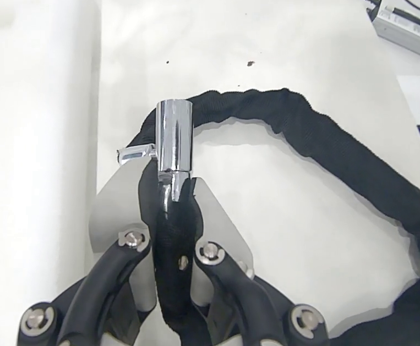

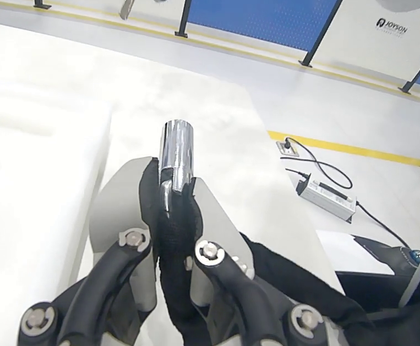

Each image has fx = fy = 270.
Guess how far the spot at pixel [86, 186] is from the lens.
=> 21.3 cm
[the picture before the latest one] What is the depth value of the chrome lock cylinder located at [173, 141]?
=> 12.8 cm
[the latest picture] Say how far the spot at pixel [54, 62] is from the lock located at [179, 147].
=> 41.5 cm
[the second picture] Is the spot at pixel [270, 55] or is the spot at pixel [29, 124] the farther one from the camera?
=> the spot at pixel [270, 55]
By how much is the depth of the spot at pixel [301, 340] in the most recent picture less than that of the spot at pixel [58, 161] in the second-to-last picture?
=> 6.4 cm
